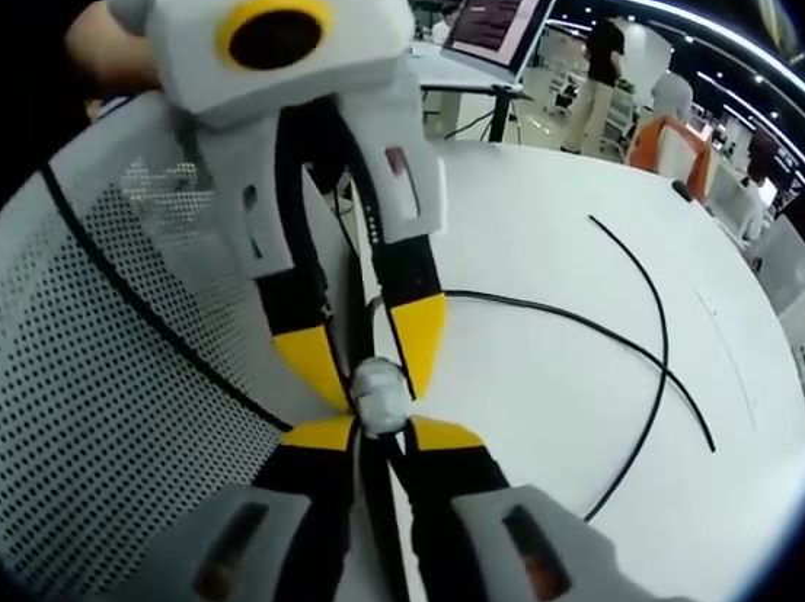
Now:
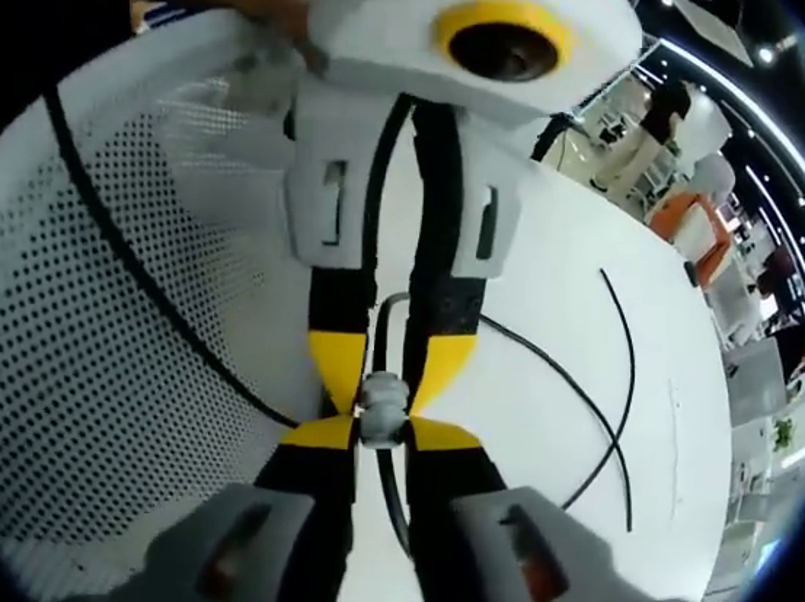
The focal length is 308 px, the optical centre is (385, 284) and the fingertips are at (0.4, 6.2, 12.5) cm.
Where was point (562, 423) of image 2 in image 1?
[602, 368]
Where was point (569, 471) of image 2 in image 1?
[628, 412]
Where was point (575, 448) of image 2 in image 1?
[625, 387]
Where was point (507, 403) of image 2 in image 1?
[536, 366]
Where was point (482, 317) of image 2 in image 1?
[479, 293]
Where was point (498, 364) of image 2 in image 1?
[515, 333]
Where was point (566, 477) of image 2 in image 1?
[627, 418]
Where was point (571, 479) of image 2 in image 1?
[633, 419]
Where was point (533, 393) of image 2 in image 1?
[561, 349]
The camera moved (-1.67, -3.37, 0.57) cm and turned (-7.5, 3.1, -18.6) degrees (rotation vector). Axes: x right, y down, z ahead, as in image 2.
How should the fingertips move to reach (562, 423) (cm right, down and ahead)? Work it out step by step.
Same point in image 1: (602, 368)
Lens distortion: noticeable, but triangulation still works here
Corrected for the turn = (602, 368) rotated by (7.5, -3.1, 18.6) degrees = (542, 382)
Disparity in y = 382 − 423 = -41 px
Pixels from centre = 382 − 284 = 98 px
Depth = (focal length × move down − pixels from centre × move ahead) ÷ disparity = (308 × (-3.37) − 98 × 0.57) ÷ (-41) = (-1037.96 − 55.86) ÷ (-41) = -1093.82 ÷ (-41) = 26.7 cm
Right of the camera ≈ 19.0 cm
Down from the camera ≈ 15.0 cm
From the fingertips = (right, down, depth) − fingertips = (19.0, 15.0, 26.7) − (0.4, 6.2, 12.5) = (18.6, 8.8, 14.2) cm
Is that point where the fingertips would close? no
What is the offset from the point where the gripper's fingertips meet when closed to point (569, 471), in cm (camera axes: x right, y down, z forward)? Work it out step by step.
Same point in image 1: (628, 412)
Lens distortion: noticeable, but triangulation still works here
Corrected for the turn = (628, 412) rotated by (7.5, -3.1, 18.6) degrees = (548, 425)
Disparity in y = 425 − 471 = -46 px
Pixels from centre = 425 − 284 = 141 px
Depth = (focal length × move down − pixels from centre × move ahead) ÷ disparity = (308 × (-3.37) − 141 × 0.57) ÷ (-46) = (-1037.96 − 80.37) ÷ (-46) = -1118.33 ÷ (-46) = 24.3 cm
Right of the camera ≈ 20.0 cm
Down from the camera ≈ 20.4 cm
From the fingertips = (right, down, depth) − fingertips = (20.0, 20.4, 24.3) − (0.4, 6.2, 12.5) = (19.6, 14.2, 11.8) cm
Is that point where the fingertips would close? no
